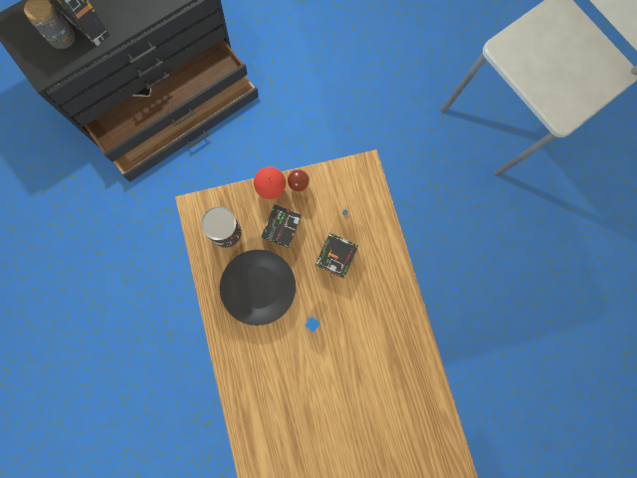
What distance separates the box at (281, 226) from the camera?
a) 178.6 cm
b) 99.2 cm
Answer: b)
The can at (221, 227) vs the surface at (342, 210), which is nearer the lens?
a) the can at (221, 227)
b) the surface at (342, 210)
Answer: a)
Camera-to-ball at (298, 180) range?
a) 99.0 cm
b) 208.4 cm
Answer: a)
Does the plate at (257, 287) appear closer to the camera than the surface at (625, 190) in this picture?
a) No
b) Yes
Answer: b)
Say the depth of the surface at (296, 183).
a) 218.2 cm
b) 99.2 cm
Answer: b)
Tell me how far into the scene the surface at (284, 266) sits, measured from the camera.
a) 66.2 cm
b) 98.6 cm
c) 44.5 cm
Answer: b)
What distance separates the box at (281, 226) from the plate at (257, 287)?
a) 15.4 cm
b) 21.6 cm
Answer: a)
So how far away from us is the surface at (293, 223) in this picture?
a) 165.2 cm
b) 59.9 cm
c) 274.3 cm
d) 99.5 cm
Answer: d)
